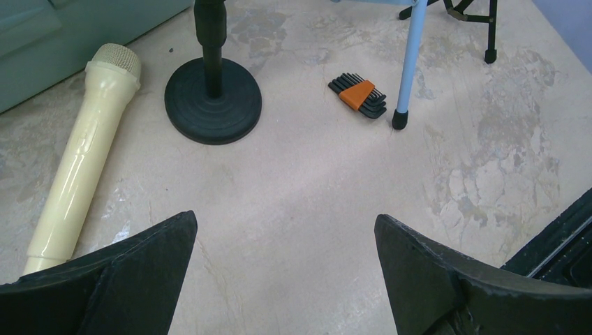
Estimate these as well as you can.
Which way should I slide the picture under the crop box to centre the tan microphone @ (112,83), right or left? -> right
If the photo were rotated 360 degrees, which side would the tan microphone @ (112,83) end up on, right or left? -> left
